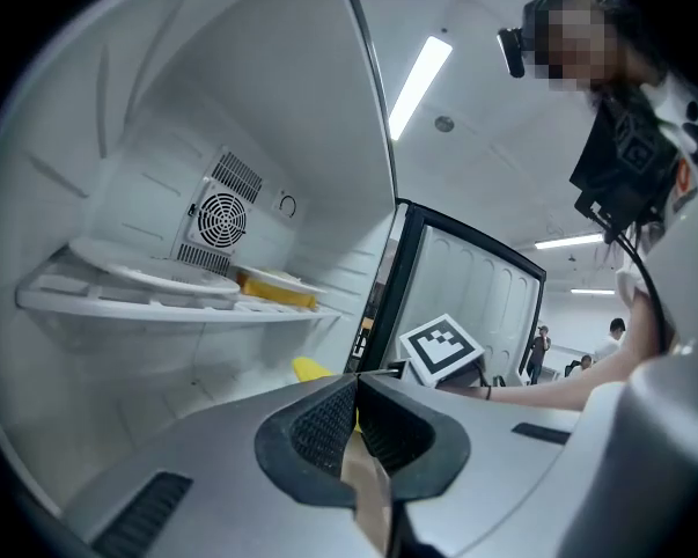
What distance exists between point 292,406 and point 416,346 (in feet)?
0.452

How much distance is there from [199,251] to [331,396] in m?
0.255

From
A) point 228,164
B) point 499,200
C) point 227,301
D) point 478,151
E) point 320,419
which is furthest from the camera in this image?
point 499,200

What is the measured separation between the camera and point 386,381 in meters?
0.093

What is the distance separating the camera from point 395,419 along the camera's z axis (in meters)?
0.068

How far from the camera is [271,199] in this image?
0.299m

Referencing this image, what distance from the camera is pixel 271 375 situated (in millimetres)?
303

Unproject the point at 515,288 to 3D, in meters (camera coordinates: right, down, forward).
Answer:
(0.379, 0.019, 0.306)

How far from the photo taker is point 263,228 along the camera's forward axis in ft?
0.990

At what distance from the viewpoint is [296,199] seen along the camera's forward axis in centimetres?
35.6

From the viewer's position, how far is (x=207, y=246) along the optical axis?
21.0 cm

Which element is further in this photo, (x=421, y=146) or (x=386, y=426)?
(x=421, y=146)

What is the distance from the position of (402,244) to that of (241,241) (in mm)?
282

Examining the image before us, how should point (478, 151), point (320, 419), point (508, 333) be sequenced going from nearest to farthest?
1. point (320, 419)
2. point (508, 333)
3. point (478, 151)

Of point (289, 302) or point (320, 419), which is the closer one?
point (320, 419)

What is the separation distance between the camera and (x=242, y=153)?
213 mm

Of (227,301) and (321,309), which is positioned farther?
(321,309)

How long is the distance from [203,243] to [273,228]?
0.142m

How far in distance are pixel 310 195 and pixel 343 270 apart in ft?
0.601

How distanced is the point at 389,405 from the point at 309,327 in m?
0.284

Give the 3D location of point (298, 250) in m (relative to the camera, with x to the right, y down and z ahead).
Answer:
(-0.111, -0.062, 0.373)

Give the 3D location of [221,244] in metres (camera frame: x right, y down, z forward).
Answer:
(-0.192, -0.053, 0.230)

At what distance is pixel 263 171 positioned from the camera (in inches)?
10.26
